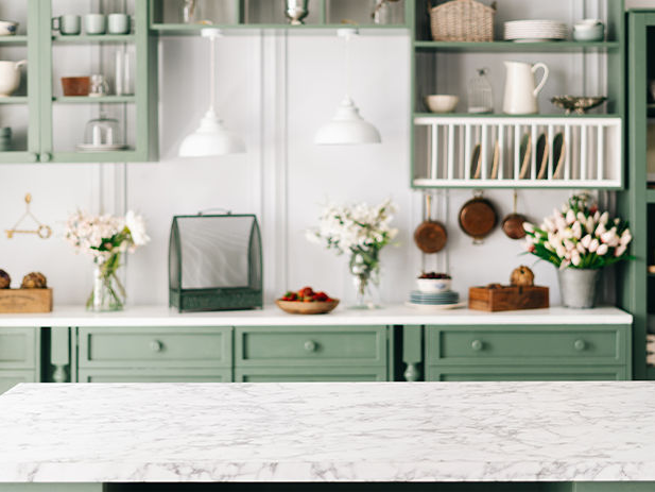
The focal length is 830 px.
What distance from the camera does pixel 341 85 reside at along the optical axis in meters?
4.38

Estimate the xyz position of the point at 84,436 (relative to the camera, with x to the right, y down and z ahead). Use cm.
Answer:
(-54, 42, 187)

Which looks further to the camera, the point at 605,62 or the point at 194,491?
the point at 605,62

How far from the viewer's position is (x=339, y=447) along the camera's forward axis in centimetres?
177

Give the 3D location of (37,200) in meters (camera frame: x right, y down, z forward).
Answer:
(-1.53, -0.24, 4.42)

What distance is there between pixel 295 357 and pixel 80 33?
1.88m

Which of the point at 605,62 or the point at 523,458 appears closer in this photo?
the point at 523,458

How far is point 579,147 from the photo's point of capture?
13.8 feet

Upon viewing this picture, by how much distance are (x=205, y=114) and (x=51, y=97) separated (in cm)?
77

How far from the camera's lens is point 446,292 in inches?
160

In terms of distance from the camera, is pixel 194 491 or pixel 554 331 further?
pixel 554 331

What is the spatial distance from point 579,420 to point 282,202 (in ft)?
8.72

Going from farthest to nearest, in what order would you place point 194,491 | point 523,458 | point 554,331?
point 554,331
point 194,491
point 523,458

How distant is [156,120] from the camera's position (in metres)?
4.27

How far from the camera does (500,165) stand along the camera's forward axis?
13.4 feet

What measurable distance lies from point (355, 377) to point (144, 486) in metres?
1.97

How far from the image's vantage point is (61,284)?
4.43 meters

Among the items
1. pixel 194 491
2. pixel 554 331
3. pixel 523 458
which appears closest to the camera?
pixel 523 458

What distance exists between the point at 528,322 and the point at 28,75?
2.64 meters

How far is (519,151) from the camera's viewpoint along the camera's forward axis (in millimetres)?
4183

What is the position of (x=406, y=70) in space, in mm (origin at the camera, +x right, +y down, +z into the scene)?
(414, -923, 4384)

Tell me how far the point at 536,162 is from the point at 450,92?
59cm

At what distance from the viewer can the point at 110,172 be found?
4403mm
